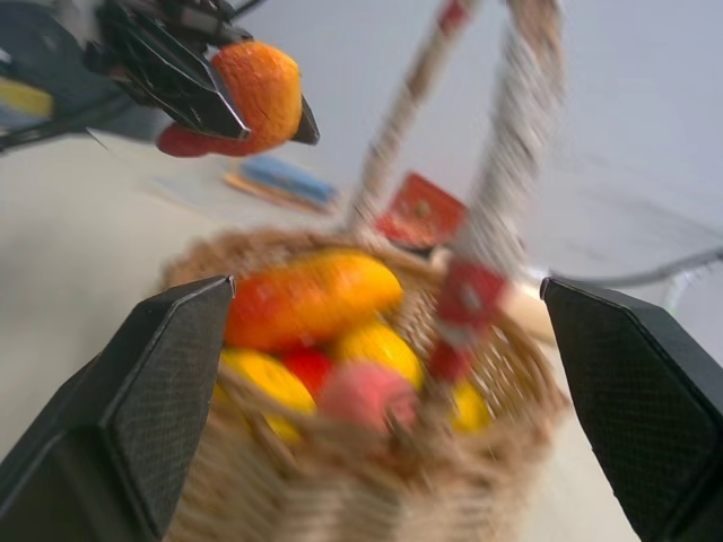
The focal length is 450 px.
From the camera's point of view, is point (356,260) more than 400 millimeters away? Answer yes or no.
No
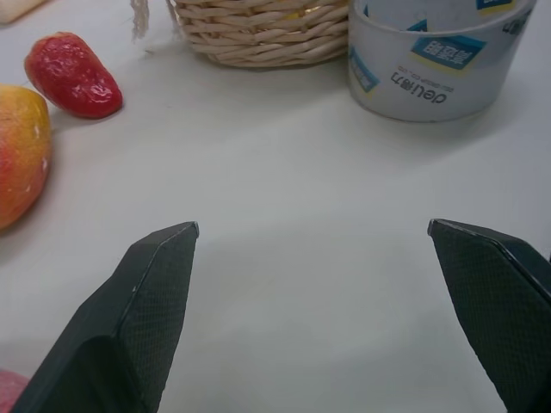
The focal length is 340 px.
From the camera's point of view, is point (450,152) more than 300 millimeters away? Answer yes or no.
No
